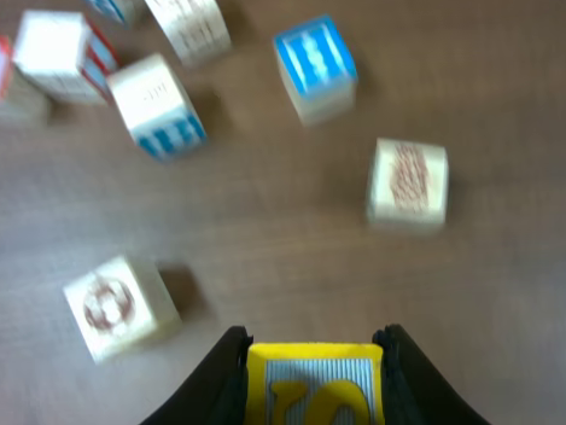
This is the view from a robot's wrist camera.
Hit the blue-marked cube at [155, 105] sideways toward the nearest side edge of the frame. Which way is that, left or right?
Left.
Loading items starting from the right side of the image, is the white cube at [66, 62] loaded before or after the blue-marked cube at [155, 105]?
After.
